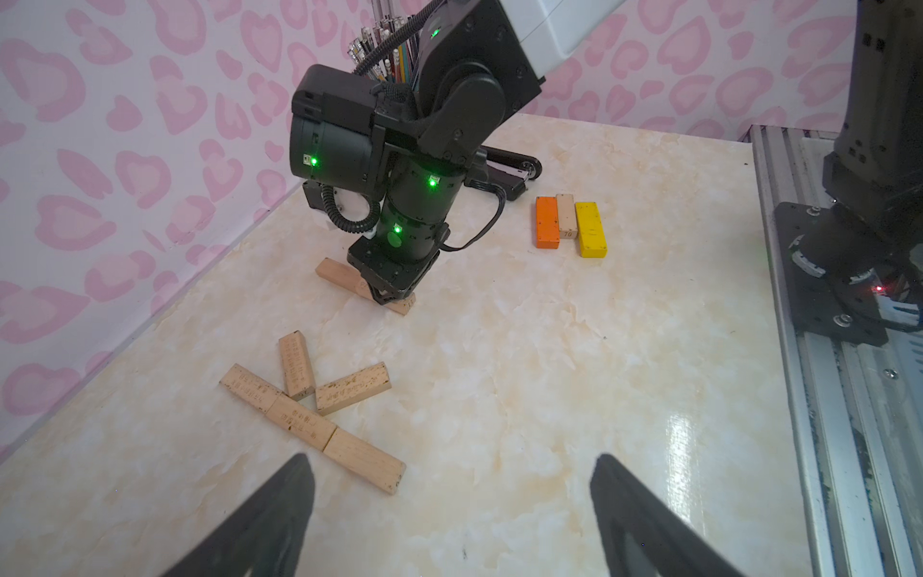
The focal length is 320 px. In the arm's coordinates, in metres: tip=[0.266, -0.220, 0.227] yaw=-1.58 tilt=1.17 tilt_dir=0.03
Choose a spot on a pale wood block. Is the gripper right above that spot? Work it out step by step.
Pale wood block: at (370, 381)
Going straight down, the gripper lands at: (478, 536)
Offset right in the picture ≈ -0.105 m
Offset up in the picture ≈ 0.123 m
Picture right, in the arm's axes = (cos(yaw), sin(yaw)) = (cos(-1.58), sin(-1.58)) = (-0.009, -1.000)
Picture up, in the arm's axes = (-sin(yaw), cos(yaw)) = (1.000, -0.009)
Move = offset right · picture right + offset up · picture up = -0.105 · (-0.009, -1.000) + 0.123 · (1.000, -0.009) = (0.124, 0.104) m
Goal = tip + move = (0.266, -0.220) + (0.124, 0.104) = (0.390, -0.116) m
Distance to move = √(0.124² + 0.104²) = 0.162 m
Lined up (within 0.02 m)? 0.162 ≥ 0.02, so no
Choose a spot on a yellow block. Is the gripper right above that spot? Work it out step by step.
Yellow block: at (591, 239)
Going straight down, the gripper lands at: (478, 536)
Offset right in the picture ≈ 0.163 m
Offset up in the picture ≈ 0.293 m
Picture right, in the arm's axes = (cos(yaw), sin(yaw)) = (cos(-1.58), sin(-1.58)) = (-0.009, -1.000)
Picture up, in the arm's axes = (-sin(yaw), cos(yaw)) = (1.000, -0.009)
Move = offset right · picture right + offset up · picture up = 0.163 · (-0.009, -1.000) + 0.293 · (1.000, -0.009) = (0.292, -0.166) m
Goal = tip + move = (0.266, -0.220) + (0.292, -0.166) = (0.558, -0.386) m
Distance to move = √(0.292² + (-0.166)²) = 0.336 m
Lined up (within 0.02 m)? 0.336 ≥ 0.02, so no
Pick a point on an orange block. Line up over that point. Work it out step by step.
Orange block: at (546, 203)
Going straight down, the gripper lands at: (478, 536)
Offset right in the picture ≈ 0.119 m
Offset up in the picture ≈ 0.366 m
Picture right, in the arm's axes = (cos(yaw), sin(yaw)) = (cos(-1.58), sin(-1.58)) = (-0.009, -1.000)
Picture up, in the arm's axes = (-sin(yaw), cos(yaw)) = (1.000, -0.009)
Move = offset right · picture right + offset up · picture up = 0.119 · (-0.009, -1.000) + 0.366 · (1.000, -0.009) = (0.365, -0.122) m
Goal = tip + move = (0.266, -0.220) + (0.365, -0.122) = (0.631, -0.342) m
Distance to move = √(0.365² + (-0.122)²) = 0.385 m
Lined up before moving (within 0.02 m)? 0.385 ≥ 0.02, so no
